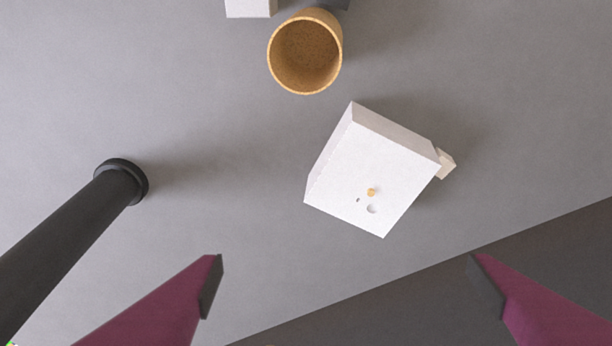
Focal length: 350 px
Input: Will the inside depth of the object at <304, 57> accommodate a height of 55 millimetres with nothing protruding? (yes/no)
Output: Yes
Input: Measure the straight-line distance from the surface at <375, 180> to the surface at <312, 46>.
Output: Approximately 200 millimetres
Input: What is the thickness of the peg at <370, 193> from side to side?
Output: Approximately 11 millimetres
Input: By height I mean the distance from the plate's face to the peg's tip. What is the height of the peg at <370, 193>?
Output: Approximately 7 millimetres
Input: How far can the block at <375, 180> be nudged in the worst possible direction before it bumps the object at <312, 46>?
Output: Approximately 60 millimetres
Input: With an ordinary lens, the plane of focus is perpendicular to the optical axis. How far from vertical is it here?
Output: Approximately 59 degrees
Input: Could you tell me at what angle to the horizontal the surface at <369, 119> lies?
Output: Approximately 90 degrees
